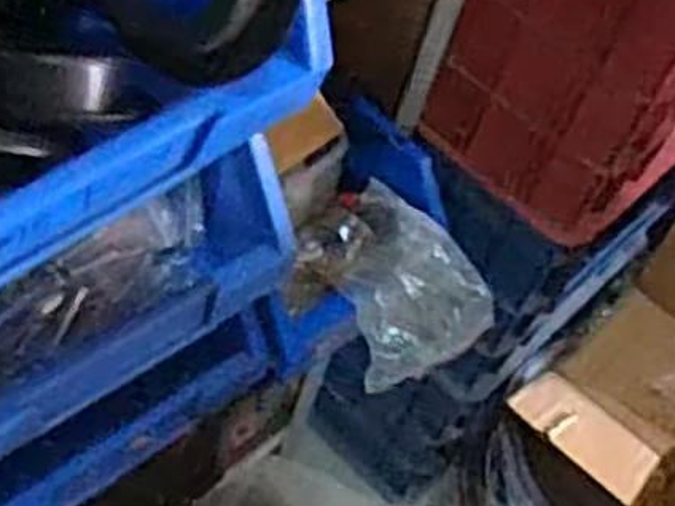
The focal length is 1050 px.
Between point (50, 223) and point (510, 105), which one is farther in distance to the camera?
point (510, 105)

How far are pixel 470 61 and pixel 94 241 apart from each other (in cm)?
39.7

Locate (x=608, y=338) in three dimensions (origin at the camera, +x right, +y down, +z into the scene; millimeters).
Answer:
(367, 115, 1507)

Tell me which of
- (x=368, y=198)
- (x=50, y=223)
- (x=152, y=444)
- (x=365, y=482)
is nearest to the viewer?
(x=50, y=223)

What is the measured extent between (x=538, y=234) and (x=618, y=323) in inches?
20.46

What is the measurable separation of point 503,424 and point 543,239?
0.483 metres

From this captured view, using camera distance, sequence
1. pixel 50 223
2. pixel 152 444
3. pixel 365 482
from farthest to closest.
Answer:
1. pixel 365 482
2. pixel 152 444
3. pixel 50 223

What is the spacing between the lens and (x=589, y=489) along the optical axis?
4.555 feet

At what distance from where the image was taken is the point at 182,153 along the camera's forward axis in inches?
19.35

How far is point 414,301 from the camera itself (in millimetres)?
931

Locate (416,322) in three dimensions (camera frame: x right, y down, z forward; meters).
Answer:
(0.066, 0.059, 0.929)

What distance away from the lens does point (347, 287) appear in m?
0.955

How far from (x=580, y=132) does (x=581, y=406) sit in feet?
1.944

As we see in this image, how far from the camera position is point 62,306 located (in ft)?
2.414

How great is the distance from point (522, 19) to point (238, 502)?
86.2 cm

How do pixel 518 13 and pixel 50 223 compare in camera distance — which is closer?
pixel 50 223

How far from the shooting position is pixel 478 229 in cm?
107.4

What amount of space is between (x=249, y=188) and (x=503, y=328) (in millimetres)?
514

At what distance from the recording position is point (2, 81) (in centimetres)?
46.7

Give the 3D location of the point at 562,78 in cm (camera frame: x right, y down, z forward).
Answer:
(18.7, -14.7, 90.6)

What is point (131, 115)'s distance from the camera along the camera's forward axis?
1.538 ft

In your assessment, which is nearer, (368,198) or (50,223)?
(50,223)

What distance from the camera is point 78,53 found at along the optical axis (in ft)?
1.575
